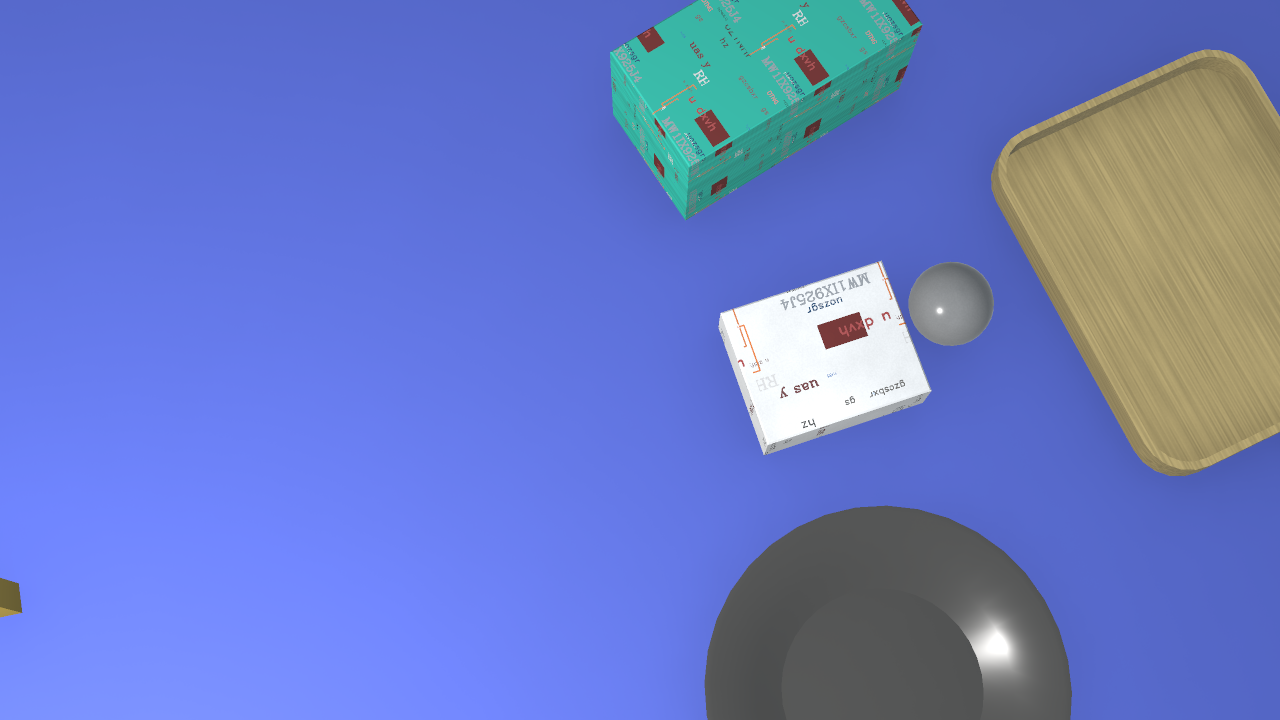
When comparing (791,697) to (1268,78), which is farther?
(1268,78)

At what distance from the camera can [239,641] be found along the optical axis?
79.7cm

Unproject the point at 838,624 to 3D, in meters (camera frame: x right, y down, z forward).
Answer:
(0.092, 0.122, 0.793)

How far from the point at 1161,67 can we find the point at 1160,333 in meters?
0.132

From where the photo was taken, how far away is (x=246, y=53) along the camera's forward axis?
0.866m

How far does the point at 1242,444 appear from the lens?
79.8 cm

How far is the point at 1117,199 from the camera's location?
2.764 feet

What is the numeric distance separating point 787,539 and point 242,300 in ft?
0.945

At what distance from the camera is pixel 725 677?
0.773 m

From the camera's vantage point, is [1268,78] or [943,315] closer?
[943,315]

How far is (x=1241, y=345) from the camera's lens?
0.825 m

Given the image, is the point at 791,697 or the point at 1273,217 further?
the point at 1273,217

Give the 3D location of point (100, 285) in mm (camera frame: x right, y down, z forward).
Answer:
(-263, -36, 837)

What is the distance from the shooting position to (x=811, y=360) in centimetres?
79.8

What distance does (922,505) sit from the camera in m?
0.810

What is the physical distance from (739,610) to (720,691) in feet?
0.122

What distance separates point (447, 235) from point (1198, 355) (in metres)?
0.368
